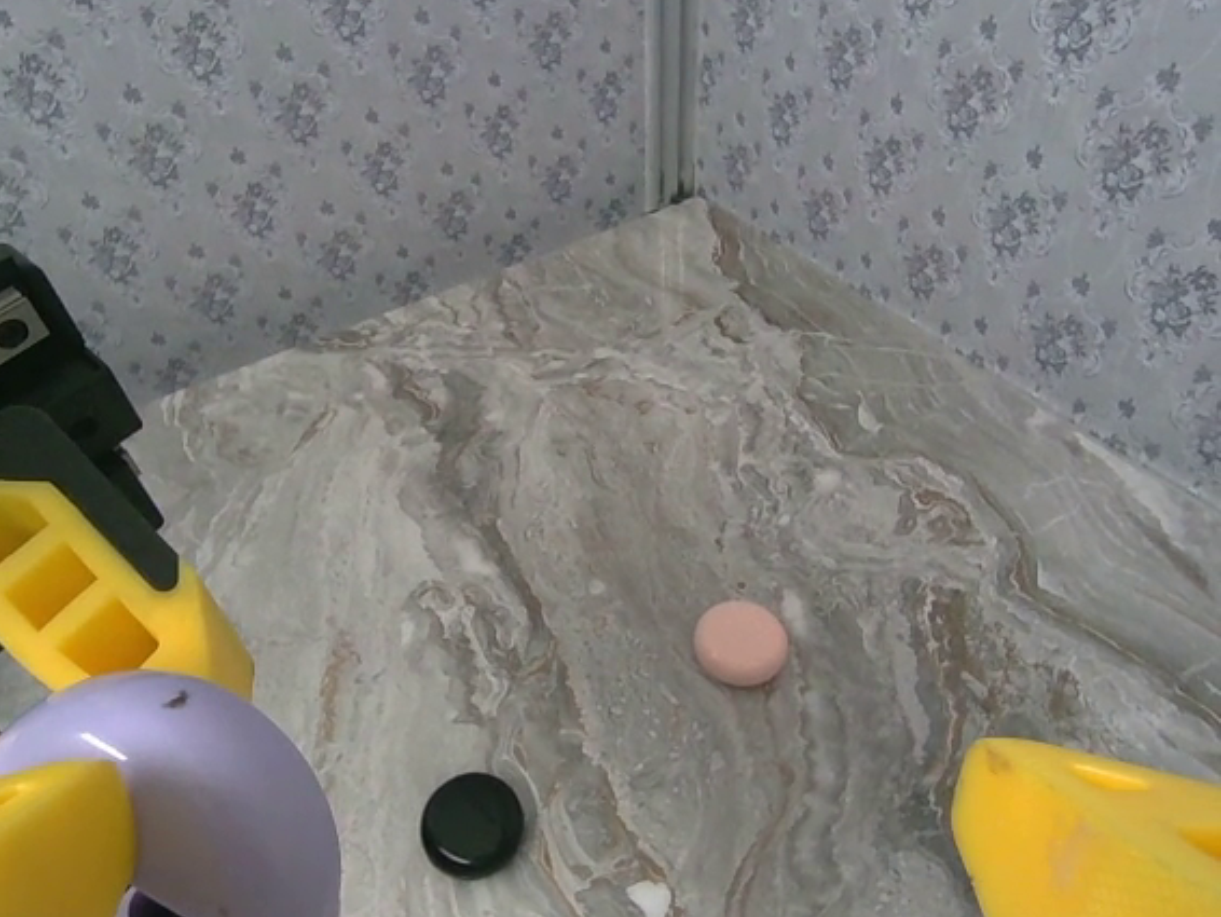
### Seen from the wrist camera, is moving the pink round disc at (738, 635) toward the black round disc at (475, 818) a move to the right or to the left? Answer in JSON.
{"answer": "left"}

### With the pink round disc at (738, 635) as the fixed target, is the black round disc at (475, 818) moved down or up in the image? Answer in JSON.
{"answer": "up"}

### Can you confirm whether the pink round disc at (738, 635) is narrower than 3.4 centimetres? Answer in JSON.
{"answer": false}

### I'm curious, is the black round disc at (475, 818) narrower than 2.5 centimetres? Answer in JSON.
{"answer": false}

